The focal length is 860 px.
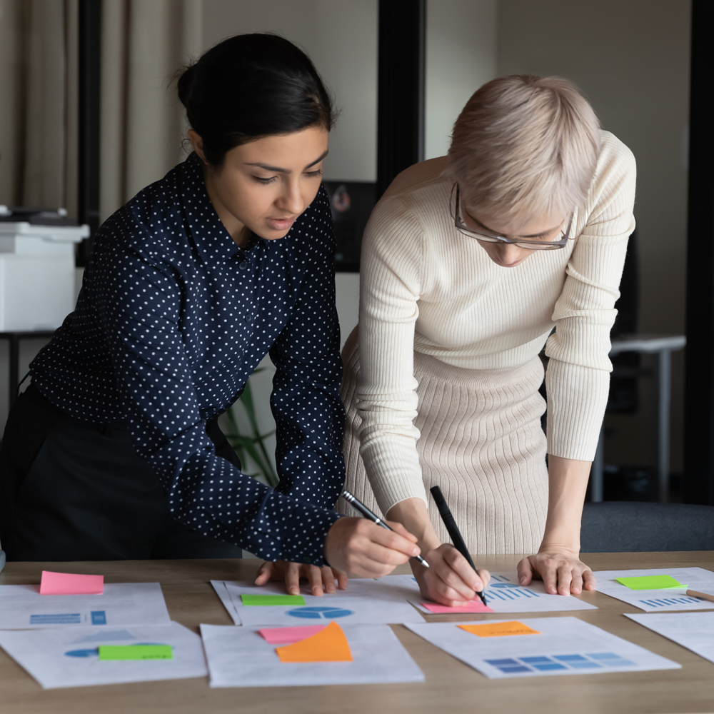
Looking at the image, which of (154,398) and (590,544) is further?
(590,544)

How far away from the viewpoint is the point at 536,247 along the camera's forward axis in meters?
1.22

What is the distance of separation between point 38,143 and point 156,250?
2.34 metres

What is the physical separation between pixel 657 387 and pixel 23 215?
2.10 m

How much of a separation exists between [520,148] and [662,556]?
741 mm

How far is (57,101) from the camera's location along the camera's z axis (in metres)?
3.21

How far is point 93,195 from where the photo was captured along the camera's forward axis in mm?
3260

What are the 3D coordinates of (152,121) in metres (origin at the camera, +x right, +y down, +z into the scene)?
(-0.75, -0.87, 3.15)

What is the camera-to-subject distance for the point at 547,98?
115 centimetres

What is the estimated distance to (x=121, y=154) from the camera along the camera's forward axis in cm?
320

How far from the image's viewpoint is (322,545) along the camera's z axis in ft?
3.57

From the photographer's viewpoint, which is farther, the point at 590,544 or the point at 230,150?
the point at 590,544

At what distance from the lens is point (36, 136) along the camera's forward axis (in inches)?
127

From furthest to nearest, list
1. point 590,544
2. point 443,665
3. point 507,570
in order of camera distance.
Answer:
point 590,544
point 507,570
point 443,665

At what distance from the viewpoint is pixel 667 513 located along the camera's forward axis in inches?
68.0

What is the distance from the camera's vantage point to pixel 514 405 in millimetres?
1620

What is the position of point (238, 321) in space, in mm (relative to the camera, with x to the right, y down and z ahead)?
(-180, -53, 1296)

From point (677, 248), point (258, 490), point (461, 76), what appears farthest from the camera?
point (461, 76)

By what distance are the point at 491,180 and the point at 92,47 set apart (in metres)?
2.55

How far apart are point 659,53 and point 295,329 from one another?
1.85 meters

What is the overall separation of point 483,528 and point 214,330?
2.17ft

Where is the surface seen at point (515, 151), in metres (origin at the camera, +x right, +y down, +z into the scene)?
(0.21, -0.27, 1.11)
